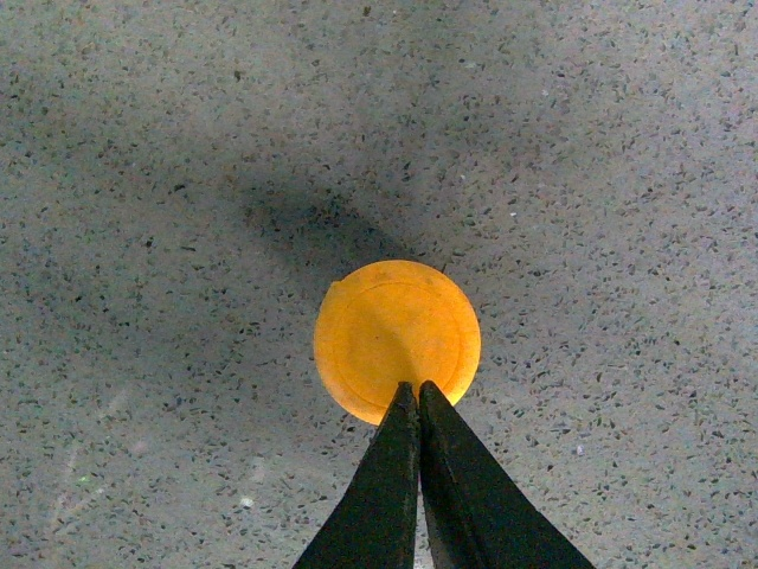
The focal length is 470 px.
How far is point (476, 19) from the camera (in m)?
0.172
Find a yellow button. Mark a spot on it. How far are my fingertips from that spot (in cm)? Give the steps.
Where the fingertips would meet: pixel (416, 396), depth ≈ 10.0 cm
Yellow button: pixel (396, 323), depth ≈ 10.1 cm
Forward = object depth − fingertip depth = 10.1 − 10.0 = 0.1 cm
Right of the fingertips ≈ -0.4 cm
Down from the fingertips ≈ -1.5 cm
Straight-line distance = √(forward² + right² + down²) = √(0.1² + (-0.4)² + (-1.5)²) = 1.6 cm
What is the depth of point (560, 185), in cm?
17.0
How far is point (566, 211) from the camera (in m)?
0.170
